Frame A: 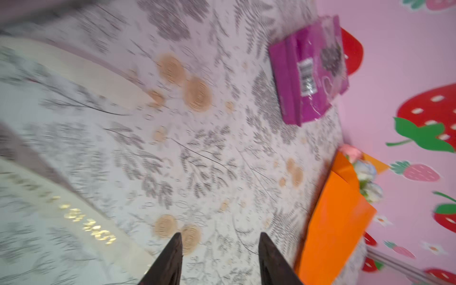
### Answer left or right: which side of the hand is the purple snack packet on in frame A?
right

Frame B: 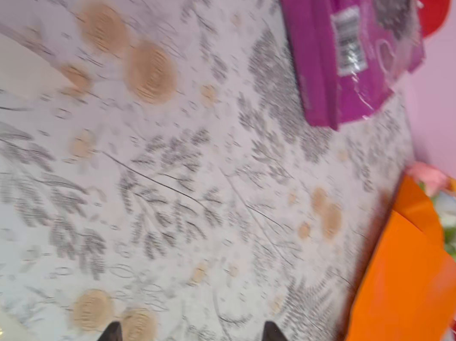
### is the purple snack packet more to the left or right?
right

